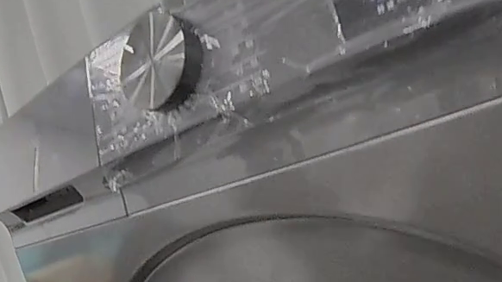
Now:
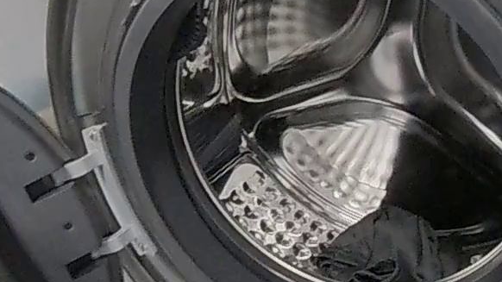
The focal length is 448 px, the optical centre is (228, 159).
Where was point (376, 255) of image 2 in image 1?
out of view
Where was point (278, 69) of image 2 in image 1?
out of view
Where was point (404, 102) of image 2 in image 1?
out of view
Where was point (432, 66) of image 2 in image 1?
out of view
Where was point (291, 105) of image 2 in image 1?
out of view
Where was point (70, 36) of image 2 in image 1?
out of view
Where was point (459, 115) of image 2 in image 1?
out of view
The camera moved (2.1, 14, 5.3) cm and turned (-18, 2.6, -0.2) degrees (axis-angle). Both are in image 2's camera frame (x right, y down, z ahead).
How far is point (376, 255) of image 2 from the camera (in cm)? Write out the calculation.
Same point in image 1: out of view, so can't triangulate
Depth by eye: about 44.7 cm
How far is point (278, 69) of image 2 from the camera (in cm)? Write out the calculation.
Same point in image 1: out of view, so can't triangulate
Depth by eye: about 59.0 cm
